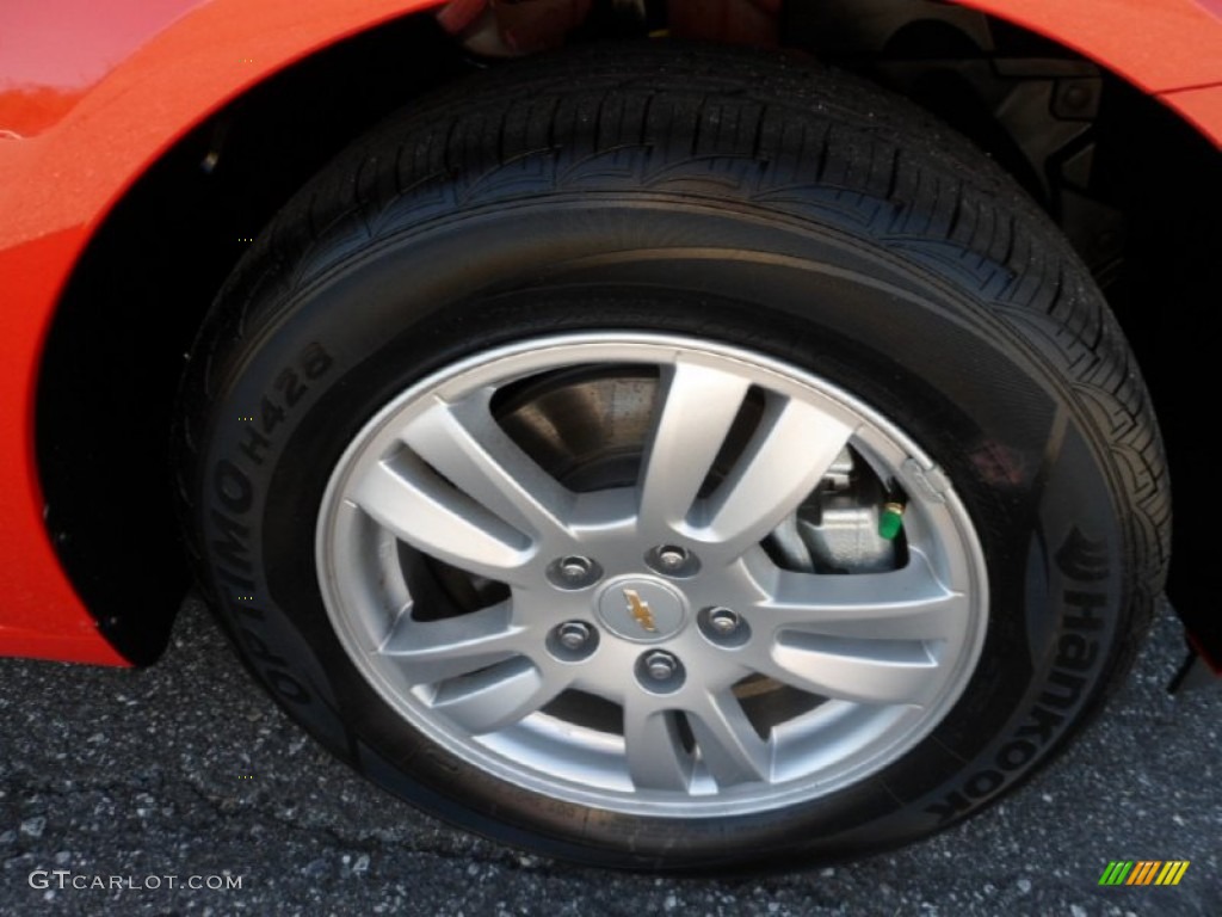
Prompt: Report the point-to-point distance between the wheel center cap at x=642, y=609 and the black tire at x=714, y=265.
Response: About 24.5 cm apart.

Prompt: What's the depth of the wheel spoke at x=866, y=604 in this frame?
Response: 112.2 cm or so.

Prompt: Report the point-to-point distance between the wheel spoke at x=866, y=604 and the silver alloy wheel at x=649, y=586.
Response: 13.7 cm or so.

